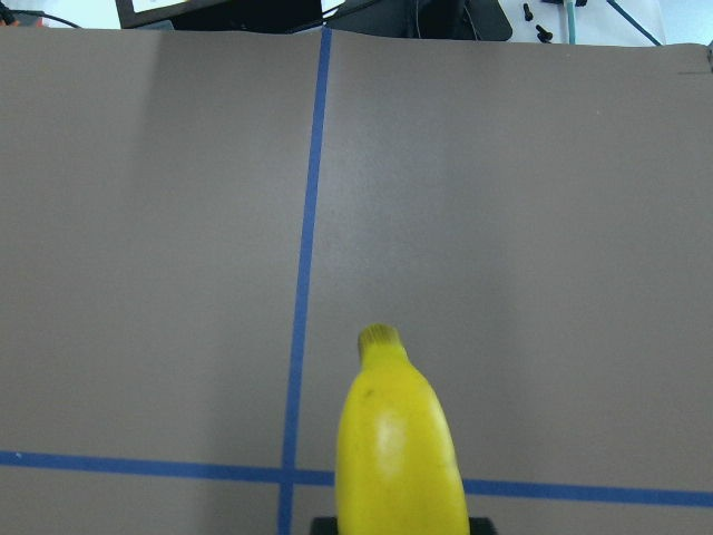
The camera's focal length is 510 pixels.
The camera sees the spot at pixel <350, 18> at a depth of 59.2 centimetres.
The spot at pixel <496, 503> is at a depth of 36.5 centimetres.
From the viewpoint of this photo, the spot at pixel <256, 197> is 45.1 centimetres away.
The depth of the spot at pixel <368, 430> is 14.8 centimetres.
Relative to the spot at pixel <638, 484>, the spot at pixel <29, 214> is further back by 8.3 centimetres.
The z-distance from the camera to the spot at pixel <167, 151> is 46.9 centimetres.
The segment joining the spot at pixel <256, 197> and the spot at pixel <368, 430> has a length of 33.4 centimetres.
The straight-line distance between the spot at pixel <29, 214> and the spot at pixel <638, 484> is 53.6 centimetres.
